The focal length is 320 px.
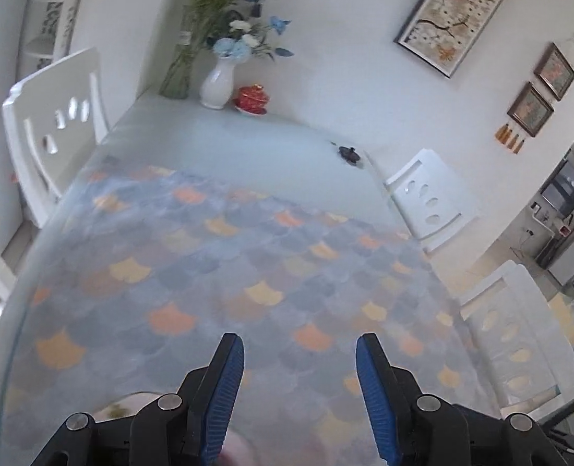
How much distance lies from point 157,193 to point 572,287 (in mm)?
5578

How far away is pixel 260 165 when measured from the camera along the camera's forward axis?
746 millimetres

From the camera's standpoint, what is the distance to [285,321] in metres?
0.429

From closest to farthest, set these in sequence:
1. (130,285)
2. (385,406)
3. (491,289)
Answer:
(385,406)
(130,285)
(491,289)

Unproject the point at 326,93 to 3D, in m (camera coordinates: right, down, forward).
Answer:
(0.130, -0.478, 1.017)

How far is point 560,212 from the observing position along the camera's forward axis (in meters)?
3.384

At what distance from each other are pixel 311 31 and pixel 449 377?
0.992 m

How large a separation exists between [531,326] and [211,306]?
651mm

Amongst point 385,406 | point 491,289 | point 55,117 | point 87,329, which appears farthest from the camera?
point 491,289

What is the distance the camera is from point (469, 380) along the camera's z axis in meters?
0.476

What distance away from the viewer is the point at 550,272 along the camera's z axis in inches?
143.09

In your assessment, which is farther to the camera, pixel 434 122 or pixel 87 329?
pixel 434 122

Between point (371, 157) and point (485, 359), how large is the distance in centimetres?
86.2

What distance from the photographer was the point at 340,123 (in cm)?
110.1

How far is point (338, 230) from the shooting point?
667 mm

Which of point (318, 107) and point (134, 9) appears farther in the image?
point (318, 107)

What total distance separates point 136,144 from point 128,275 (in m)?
0.359

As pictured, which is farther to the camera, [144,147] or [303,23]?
[303,23]

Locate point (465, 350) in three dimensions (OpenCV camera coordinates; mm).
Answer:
(356, 228, 537)

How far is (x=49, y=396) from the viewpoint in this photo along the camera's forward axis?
0.225 meters

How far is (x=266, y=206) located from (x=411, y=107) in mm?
796

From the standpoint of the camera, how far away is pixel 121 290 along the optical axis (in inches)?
14.12

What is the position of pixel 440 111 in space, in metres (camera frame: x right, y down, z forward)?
(0.589, -0.484, 1.086)
